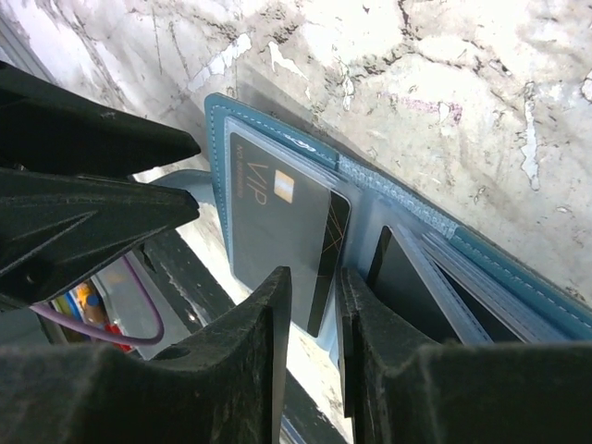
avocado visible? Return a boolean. False
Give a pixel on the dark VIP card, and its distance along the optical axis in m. <275, 222>, 0.157 metres
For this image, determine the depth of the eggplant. I don't see the eggplant anywhere in the frame.
